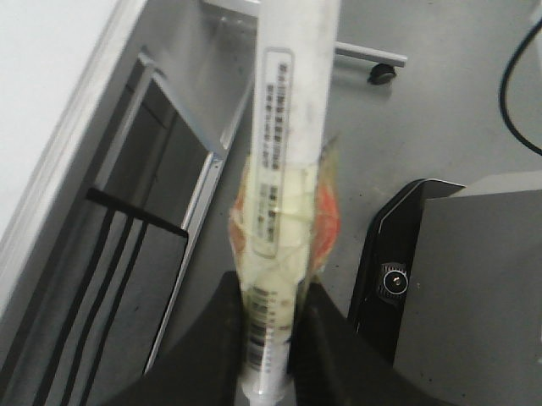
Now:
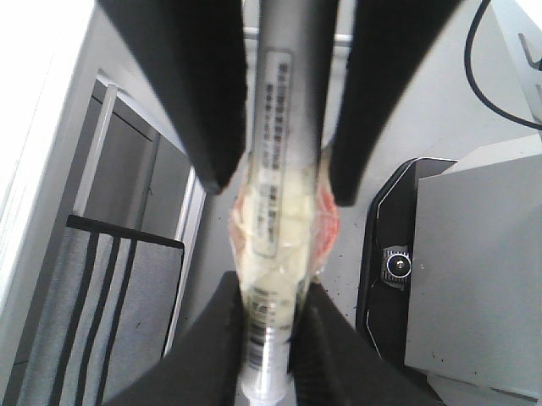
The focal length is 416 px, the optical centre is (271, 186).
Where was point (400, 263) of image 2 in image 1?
[397, 279]
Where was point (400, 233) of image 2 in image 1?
[399, 251]
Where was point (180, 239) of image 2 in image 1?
[186, 229]
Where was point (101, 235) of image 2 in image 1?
[116, 212]
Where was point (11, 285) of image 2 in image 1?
[32, 250]
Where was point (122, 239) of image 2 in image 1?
[134, 220]
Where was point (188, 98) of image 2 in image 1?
moved
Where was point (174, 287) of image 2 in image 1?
[174, 275]
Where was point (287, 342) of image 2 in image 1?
moved
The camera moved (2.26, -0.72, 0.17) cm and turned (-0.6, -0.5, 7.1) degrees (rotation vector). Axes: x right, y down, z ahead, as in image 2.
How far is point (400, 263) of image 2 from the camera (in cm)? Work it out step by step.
Same point in image 1: (397, 279)
Lens distortion: small
Corrected for the turn = (397, 279) rotated by (0.6, 0.5, -7.1) degrees = (411, 258)
Parallax in x = 411 - 400 = 11 px
Pixels from centre = 411 - 271 = 140 px
Depth = (focal length * move right - pixels from centre * move ahead) / parallax = (416 * 2.26 - 140 * 0.17) / 11 = (940.16 - 23.8) / 11 = 916.36 / 11 = 83.3 cm
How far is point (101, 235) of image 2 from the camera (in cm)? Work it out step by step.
Same point in image 1: (116, 212)
Lens distortion: small
Corrected for the turn = (116, 212) rotated by (0.6, 0.5, -7.1) degrees = (124, 226)
Parallax in x = 124 - 101 = 23 px
Pixels from centre = 124 - 271 = -147 px
Depth = (focal length * move right - pixels from centre * move ahead) / parallax = (416 * 2.26 - (-147) * 0.17) / 23 = (940.16 - (-24.99)) / 23 = 965.15 / 23 = 42.0 cm
